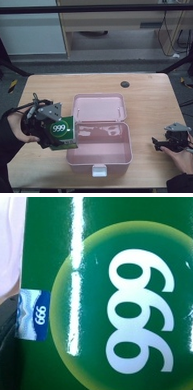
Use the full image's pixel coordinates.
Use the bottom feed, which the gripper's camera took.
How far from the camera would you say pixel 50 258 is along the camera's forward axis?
0.075 m

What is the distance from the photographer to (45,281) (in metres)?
0.075

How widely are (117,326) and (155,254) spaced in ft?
0.083

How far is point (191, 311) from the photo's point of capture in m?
0.072

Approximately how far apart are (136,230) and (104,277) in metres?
0.018

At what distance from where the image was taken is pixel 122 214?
7.3 centimetres

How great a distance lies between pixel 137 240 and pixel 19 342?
0.049 meters

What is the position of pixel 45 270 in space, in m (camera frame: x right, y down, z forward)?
(-0.016, -0.007, 0.075)

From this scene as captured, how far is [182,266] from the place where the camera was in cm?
7.2

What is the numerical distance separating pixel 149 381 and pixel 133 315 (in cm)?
2.1

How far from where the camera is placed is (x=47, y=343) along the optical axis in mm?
75

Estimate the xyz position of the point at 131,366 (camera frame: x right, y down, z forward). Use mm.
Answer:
(11, 22, 72)

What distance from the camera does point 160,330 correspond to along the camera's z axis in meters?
0.072

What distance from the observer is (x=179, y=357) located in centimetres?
7.2

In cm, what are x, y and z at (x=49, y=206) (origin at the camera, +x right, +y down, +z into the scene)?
(-1.5, -2.8, 7.5)

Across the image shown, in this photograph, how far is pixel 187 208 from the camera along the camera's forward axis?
0.073 m

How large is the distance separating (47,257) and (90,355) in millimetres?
33

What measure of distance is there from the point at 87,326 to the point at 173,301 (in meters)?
0.028
